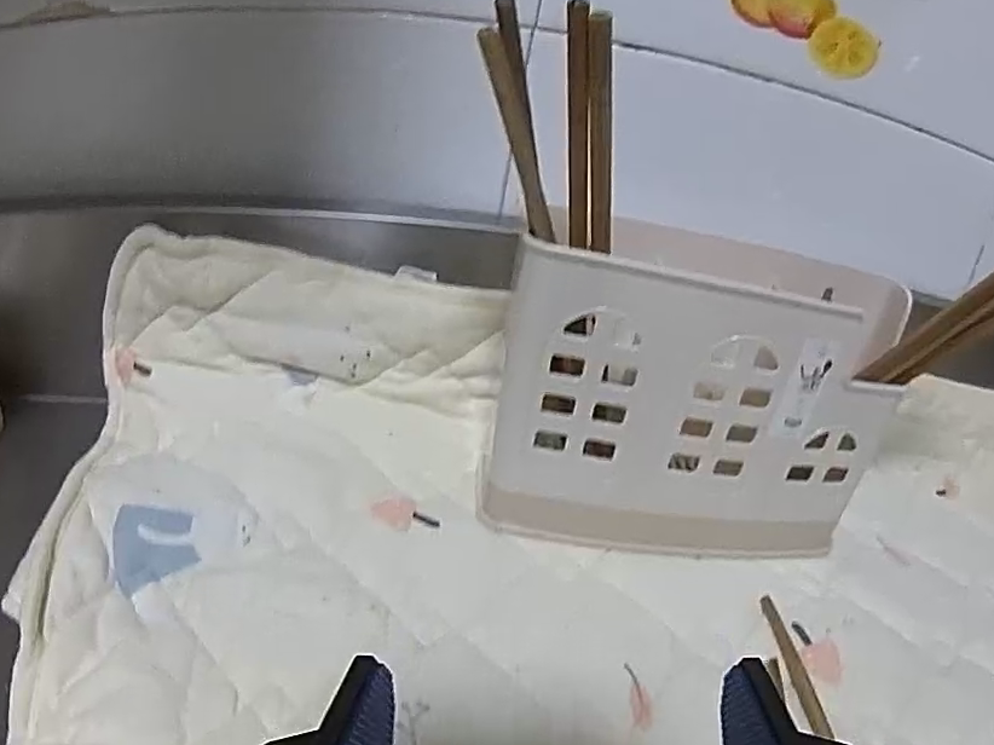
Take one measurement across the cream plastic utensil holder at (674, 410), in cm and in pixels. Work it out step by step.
Actual span ≈ 15.0 cm
Opposite edges: (675, 552), (721, 247)
Span in pixels = √((721 - 675)² + (552 - 247)²) = 308 px
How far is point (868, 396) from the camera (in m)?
0.325
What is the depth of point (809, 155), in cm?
39.5
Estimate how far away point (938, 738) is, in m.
0.291
